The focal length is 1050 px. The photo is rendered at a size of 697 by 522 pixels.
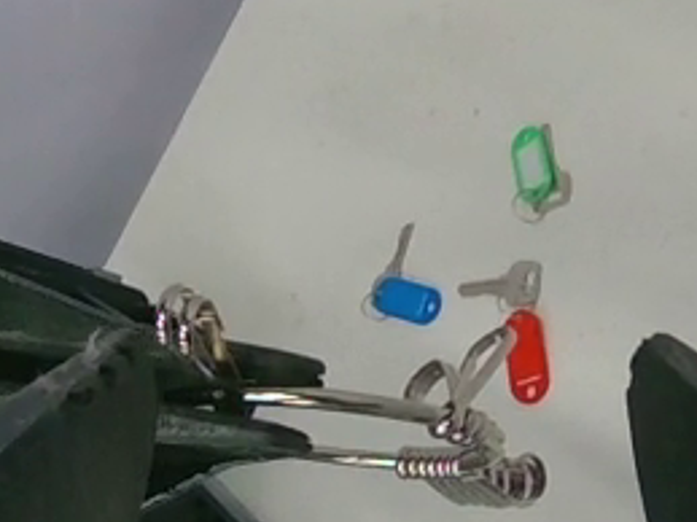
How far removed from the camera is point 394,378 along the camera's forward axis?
586 mm

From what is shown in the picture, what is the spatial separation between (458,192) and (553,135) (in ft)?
0.215

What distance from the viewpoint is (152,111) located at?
2.890ft

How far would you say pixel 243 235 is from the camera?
0.726 meters

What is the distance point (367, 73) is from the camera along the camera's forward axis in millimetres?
693

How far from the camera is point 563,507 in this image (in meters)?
0.488

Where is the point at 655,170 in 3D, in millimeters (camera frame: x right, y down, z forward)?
(153, -45, 512)

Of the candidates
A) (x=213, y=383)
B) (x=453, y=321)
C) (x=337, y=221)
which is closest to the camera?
(x=213, y=383)

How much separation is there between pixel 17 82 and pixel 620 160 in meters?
0.488

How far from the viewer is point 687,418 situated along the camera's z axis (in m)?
0.120

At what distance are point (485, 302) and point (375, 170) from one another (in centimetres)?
13.6

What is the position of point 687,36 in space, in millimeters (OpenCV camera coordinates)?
(174, -115, 525)

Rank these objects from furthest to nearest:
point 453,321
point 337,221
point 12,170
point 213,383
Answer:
point 12,170 → point 337,221 → point 453,321 → point 213,383

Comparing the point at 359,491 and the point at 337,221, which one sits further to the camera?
the point at 337,221

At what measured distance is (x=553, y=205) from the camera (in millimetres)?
549

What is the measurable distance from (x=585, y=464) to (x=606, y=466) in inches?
0.46

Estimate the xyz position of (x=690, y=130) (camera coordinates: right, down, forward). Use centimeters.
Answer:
(16.8, -6.4, 50.5)

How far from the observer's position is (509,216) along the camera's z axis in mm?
567

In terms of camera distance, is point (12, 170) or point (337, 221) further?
point (12, 170)

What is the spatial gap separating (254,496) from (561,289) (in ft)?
0.761

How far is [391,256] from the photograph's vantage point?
0.620 m

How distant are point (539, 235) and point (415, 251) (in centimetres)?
8.5
